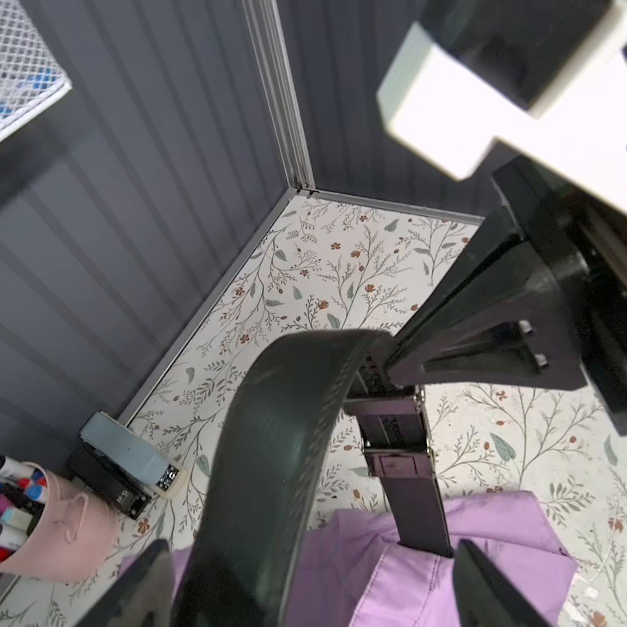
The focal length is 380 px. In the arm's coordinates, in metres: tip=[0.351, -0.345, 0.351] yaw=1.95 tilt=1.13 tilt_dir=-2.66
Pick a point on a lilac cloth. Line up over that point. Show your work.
Lilac cloth: at (370, 619)
Spot straight below the gripper: (311, 559)
Offset right in the image ~ -0.004 m
Offset up in the image ~ -0.002 m
Image right, in the arm's axes = (cos(yaw), sin(yaw)) = (cos(1.95), sin(1.95)) = (-0.370, 0.929)
Image up, in the arm's axes = (-sin(yaw), cos(yaw)) = (-0.929, -0.370)
Move = offset right * image right + offset up * image up = -0.004 * (-0.370, 0.929) + (-0.002) * (-0.929, -0.370) = (0.003, -0.003) m
Goal = tip + move = (0.351, -0.345) + (0.003, -0.003) = (0.354, -0.348) m
Distance to move = sqrt(0.003**2 + (-0.003)**2) = 0.004 m
Lined up to begin with (within 0.02 m)? 0.004 < 0.02, so yes
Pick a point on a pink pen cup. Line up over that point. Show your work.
Pink pen cup: at (66, 550)
Spot straight below the gripper: (311, 559)
Offset right in the image ~ -0.312 m
Offset up in the image ~ 0.061 m
Image right, in the arm's axes = (cos(yaw), sin(yaw)) = (cos(1.95), sin(1.95)) = (-0.370, 0.929)
Image up, in the arm's axes = (-sin(yaw), cos(yaw)) = (-0.929, -0.370)
Move = offset right * image right + offset up * image up = -0.312 * (-0.370, 0.929) + 0.061 * (-0.929, -0.370) = (0.059, -0.312) m
Goal = tip + move = (0.351, -0.345) + (0.059, -0.312) = (0.410, -0.657) m
Distance to move = sqrt(0.059**2 + (-0.312)**2) = 0.318 m
Lined up to begin with (within 0.02 m)? 0.318 >= 0.02, so no
